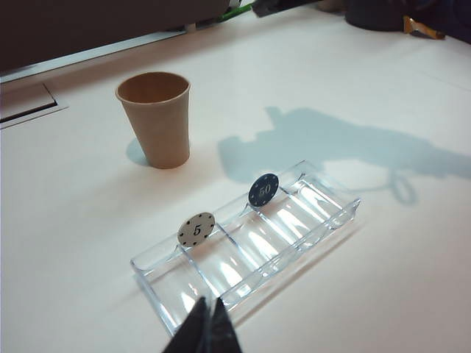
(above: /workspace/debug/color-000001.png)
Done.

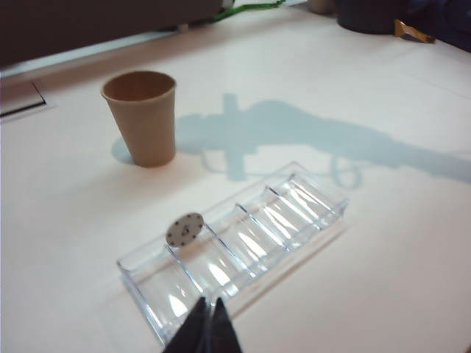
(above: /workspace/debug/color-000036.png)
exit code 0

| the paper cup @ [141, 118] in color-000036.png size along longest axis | 0.11 m |
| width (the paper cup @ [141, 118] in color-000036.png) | 0.06 m |
